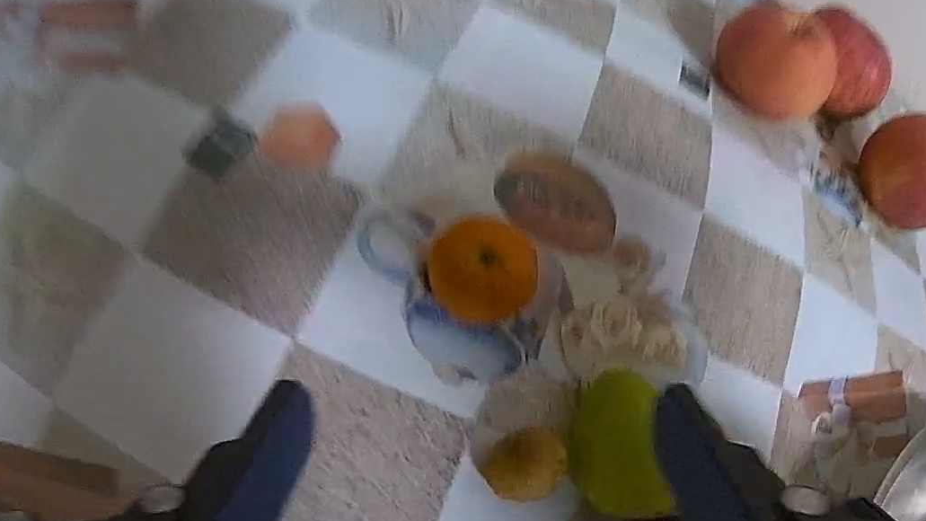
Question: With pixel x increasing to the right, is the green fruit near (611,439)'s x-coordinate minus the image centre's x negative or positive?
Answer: Positive

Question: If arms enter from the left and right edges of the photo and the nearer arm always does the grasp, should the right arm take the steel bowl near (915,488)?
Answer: Yes

